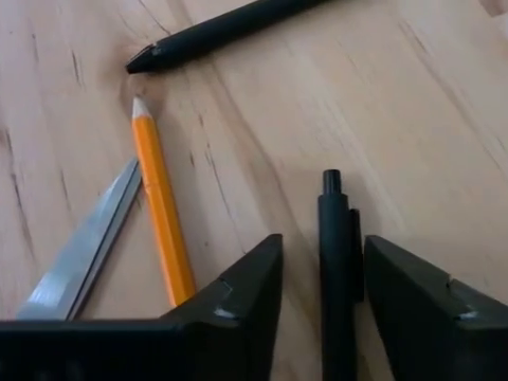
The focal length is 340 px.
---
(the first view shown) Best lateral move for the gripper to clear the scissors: right.
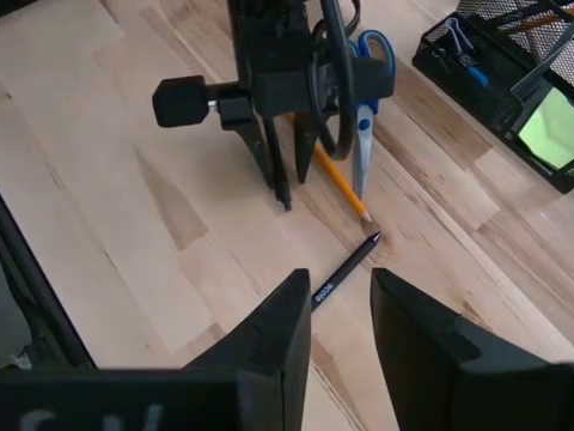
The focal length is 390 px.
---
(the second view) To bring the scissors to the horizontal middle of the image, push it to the left.
